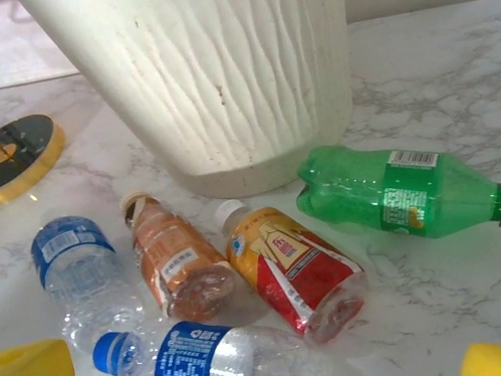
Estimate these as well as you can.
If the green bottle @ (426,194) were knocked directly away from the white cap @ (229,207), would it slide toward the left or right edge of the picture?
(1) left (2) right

2

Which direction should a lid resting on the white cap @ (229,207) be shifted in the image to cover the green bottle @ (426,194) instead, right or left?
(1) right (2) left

1

